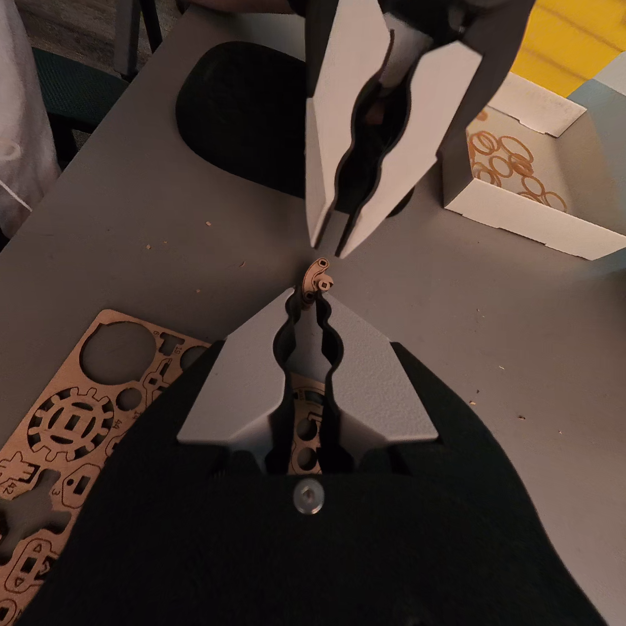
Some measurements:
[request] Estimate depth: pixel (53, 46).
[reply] ~1039 millimeters.
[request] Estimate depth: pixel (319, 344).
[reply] ~159 millimeters.
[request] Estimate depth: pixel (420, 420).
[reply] ~68 millimeters.
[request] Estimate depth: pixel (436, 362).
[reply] ~176 millimeters.
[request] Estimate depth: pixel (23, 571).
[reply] ~95 millimeters.
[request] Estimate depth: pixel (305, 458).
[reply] ~136 millimeters.
